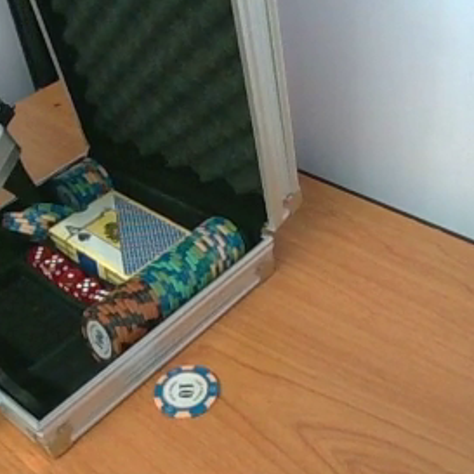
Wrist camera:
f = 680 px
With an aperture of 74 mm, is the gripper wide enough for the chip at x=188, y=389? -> Yes.
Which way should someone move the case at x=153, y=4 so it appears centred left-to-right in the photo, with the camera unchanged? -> Right.
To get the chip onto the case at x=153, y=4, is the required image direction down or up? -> Up.
